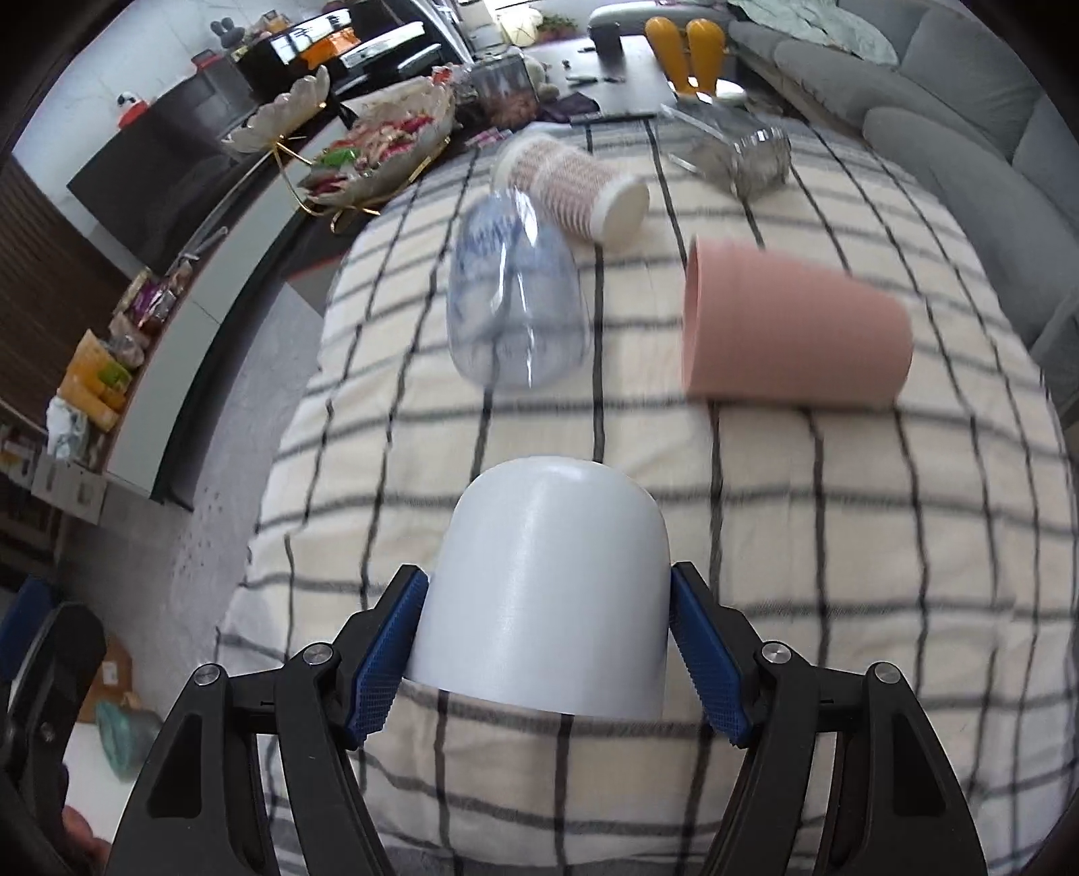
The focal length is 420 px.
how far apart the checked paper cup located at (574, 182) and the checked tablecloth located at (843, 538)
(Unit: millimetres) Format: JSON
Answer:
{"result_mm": 247}
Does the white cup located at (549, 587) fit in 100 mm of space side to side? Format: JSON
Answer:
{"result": true}
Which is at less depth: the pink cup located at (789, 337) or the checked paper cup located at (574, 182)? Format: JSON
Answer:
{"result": "pink cup"}
